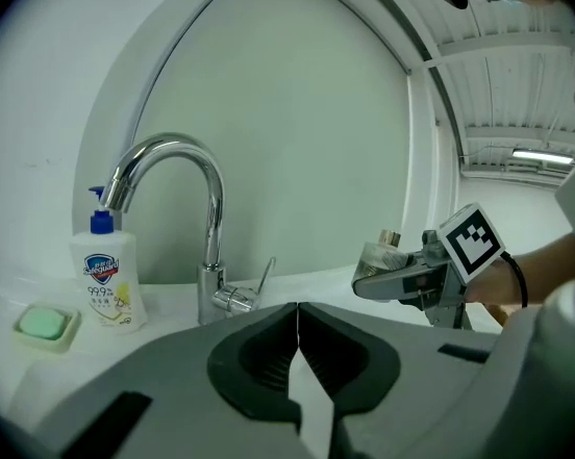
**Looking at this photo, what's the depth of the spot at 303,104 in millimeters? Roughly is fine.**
468 mm

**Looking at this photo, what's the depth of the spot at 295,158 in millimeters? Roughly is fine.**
489 mm

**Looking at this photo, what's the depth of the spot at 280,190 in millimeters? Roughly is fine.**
483 mm

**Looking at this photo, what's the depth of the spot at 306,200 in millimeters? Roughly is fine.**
539 mm

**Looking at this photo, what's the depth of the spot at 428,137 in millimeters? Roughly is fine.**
883 mm

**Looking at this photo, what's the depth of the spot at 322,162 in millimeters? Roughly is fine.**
550 mm

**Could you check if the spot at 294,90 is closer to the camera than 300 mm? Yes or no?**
no

